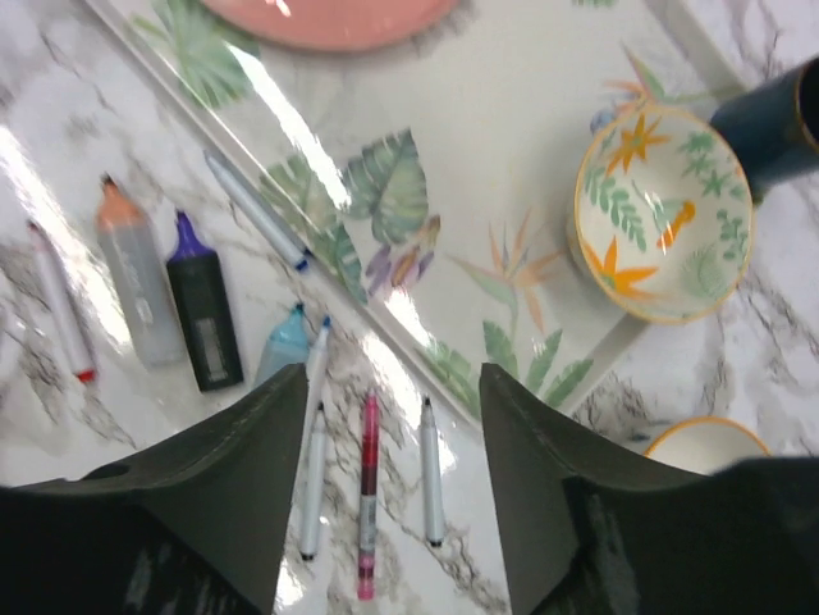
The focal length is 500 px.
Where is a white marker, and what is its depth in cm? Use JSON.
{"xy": [53, 281], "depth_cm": 25.9}
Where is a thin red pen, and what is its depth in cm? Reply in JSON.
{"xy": [371, 406], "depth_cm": 29.4}
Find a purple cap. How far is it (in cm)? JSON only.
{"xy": [188, 246], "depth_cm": 26.8}
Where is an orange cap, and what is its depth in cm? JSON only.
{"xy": [118, 210], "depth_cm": 26.2}
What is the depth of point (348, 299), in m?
0.299
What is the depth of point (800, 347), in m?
0.372
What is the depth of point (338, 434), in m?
0.293
